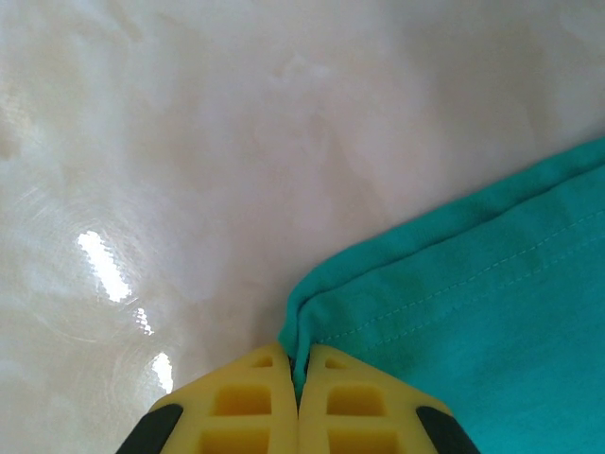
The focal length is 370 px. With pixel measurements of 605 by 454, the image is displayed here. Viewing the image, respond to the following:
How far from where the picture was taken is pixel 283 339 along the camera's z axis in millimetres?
92

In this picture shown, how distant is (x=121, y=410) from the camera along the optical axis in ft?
0.315

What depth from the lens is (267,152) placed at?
0.291 feet

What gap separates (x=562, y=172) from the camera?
9.2 centimetres

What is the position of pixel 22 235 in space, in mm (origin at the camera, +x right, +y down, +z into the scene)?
(-66, 1, 89)

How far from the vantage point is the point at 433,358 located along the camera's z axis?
0.097 m

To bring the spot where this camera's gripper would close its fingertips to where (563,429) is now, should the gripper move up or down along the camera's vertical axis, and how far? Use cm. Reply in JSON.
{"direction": "down", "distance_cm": 2.4}

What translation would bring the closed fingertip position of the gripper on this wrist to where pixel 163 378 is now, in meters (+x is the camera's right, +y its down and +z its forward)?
(-0.035, 0.004, 0.002)

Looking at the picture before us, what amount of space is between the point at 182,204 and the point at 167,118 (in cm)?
2.0

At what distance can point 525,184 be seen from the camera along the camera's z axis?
93 mm

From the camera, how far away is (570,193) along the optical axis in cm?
9.2

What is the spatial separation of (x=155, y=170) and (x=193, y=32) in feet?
0.107

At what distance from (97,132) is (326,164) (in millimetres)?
54

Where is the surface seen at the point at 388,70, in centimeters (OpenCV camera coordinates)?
(2.2, -3.8, 8.7)

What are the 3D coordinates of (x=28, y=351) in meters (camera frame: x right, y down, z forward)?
(-0.068, 0.031, 0.093)

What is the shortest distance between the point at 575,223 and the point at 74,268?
0.411 ft

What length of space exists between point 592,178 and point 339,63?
0.069 meters

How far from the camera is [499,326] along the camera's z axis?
9.7cm

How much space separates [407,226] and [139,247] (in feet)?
0.217

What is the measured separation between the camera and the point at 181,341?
0.309ft

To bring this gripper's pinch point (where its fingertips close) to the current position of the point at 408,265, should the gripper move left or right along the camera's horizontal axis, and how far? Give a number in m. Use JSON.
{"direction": "right", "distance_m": 0.027}

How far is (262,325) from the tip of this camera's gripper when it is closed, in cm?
1.4
